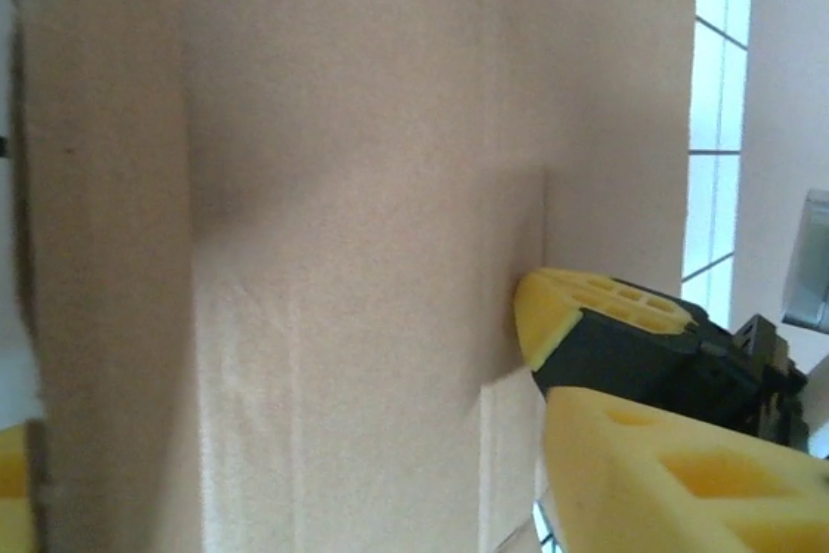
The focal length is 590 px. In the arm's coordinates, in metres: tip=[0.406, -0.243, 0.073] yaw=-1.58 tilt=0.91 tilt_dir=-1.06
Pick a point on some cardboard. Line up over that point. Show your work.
Cardboard: pixel (337, 95)
Where the gripper would land: (160, 338)
Error right in the picture: about 0.055 m
Error up in the picture: about 0.061 m
Picture right, in the arm's axes = (cos(yaw), sin(yaw)) = (cos(-1.58), sin(-1.58)) = (-0.009, -1.000)
Picture up, in the arm's axes = (-sin(yaw), cos(yaw)) = (1.000, -0.009)
Move = error right * picture right + error up * picture up = 0.055 * (-0.009, -1.000) + 0.061 * (1.000, -0.009) = (0.061, -0.056) m
Target = tip + move = (0.406, -0.243) + (0.061, -0.056) = (0.467, -0.299) m
Distance to move = sqrt(0.061^2 + (-0.056)^2) = 0.083 m
Lined up before moving (within 0.02 m)? 0.083 >= 0.02, so no
